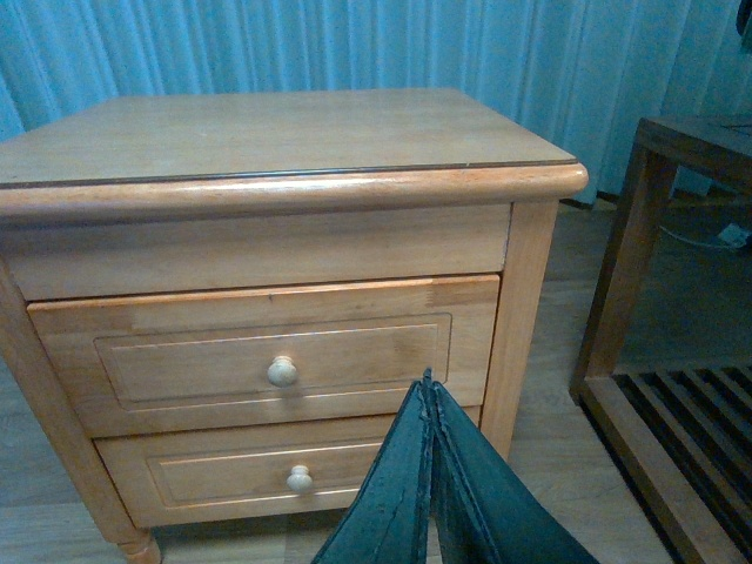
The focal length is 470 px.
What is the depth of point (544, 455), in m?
0.747
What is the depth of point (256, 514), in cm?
52.8
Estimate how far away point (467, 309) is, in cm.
40.3
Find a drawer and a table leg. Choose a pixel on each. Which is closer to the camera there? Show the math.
Drawer: pixel (179, 361), depth ≈ 39.8 cm
Table leg: pixel (651, 173), depth ≈ 62.9 cm
Depths: 39.8 < 62.9
Closer: drawer
